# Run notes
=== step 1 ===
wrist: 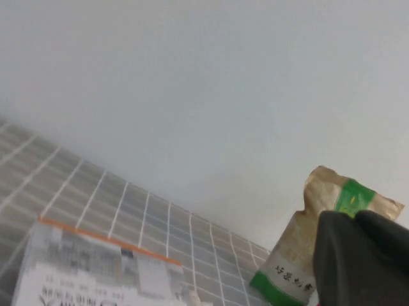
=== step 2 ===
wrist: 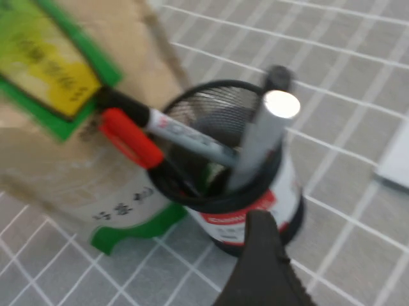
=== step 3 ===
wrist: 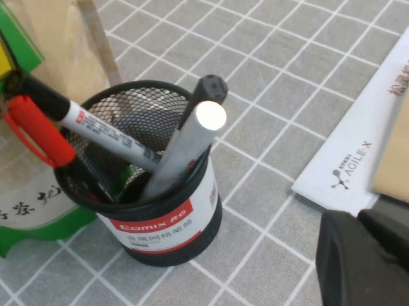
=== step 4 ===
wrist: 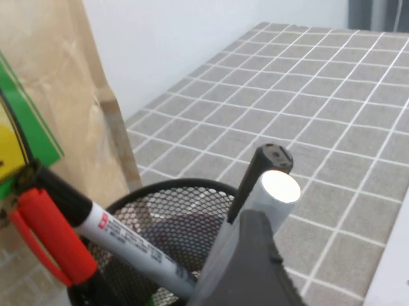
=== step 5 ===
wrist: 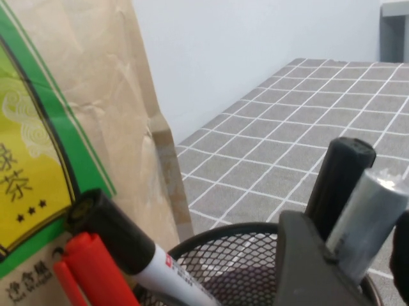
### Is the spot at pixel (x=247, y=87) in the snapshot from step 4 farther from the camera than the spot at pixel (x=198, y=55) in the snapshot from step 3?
Yes.

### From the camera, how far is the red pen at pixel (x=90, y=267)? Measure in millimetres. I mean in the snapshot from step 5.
108 mm.

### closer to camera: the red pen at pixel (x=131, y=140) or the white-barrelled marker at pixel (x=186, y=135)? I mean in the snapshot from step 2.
The red pen.

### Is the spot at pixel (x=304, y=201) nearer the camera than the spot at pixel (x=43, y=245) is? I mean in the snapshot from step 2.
Yes.

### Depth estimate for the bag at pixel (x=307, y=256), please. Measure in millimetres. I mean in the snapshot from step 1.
628 mm.

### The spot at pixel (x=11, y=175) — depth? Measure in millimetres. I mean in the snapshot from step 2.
234 mm.

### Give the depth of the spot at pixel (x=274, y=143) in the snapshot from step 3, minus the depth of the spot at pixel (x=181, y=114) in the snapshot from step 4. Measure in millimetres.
-158 mm.

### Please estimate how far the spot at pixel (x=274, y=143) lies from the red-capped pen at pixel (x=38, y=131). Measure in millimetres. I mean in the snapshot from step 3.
193 mm.

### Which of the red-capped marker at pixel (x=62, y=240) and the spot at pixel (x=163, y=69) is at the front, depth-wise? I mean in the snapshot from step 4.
The red-capped marker at pixel (x=62, y=240).

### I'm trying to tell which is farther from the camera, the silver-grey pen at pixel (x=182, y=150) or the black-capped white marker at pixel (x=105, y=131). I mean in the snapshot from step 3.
The black-capped white marker.

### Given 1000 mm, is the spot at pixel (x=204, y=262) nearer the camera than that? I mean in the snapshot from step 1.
Yes.

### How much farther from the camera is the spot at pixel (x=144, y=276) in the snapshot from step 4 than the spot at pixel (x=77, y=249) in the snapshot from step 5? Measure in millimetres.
97 mm.

